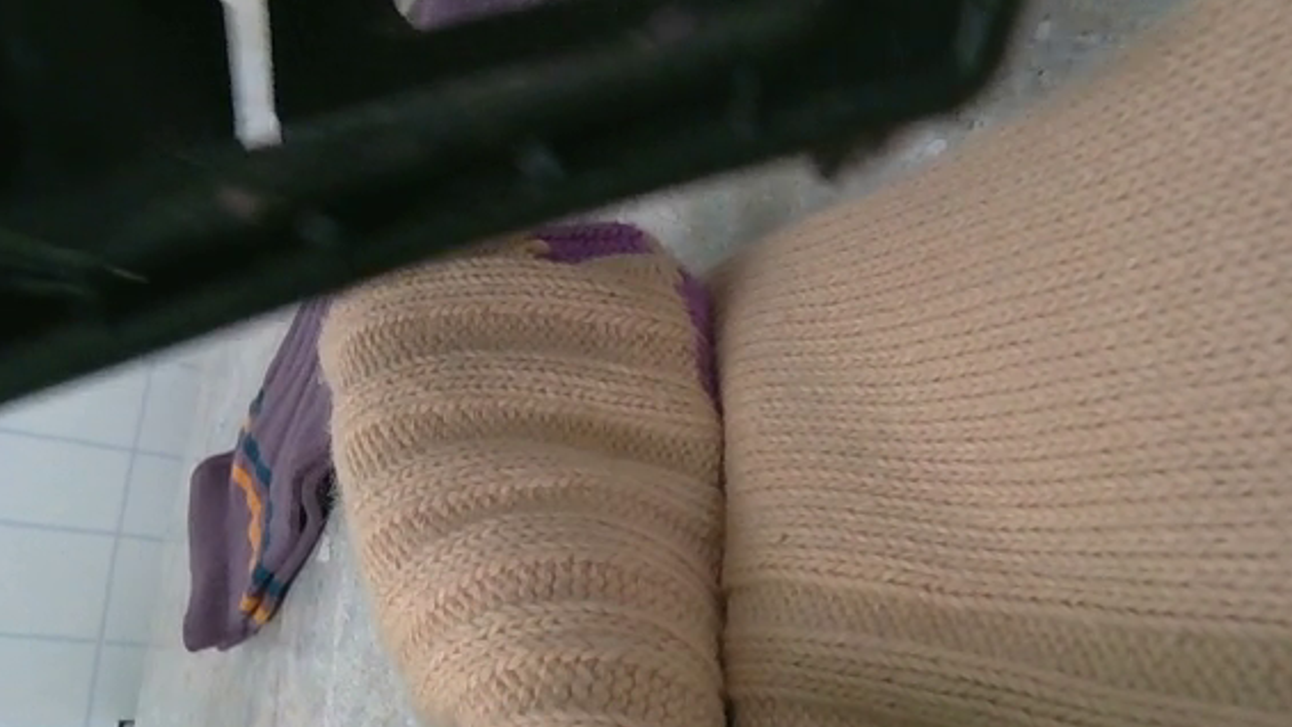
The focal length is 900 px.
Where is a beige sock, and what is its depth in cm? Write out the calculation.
Pixel: (527, 417)
Edge pixels: (391, 649), (717, 608)
Size in pixels = √((717 - 391)² + (649 - 608)²) = 329 px
Actual size ≈ 3.3 cm
Distance = focal length × actual size / size in pixels = 900 × 3.3 / 329 = 9.0 cm
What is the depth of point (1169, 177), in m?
0.067
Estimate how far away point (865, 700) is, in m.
0.080
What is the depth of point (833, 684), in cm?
8.2
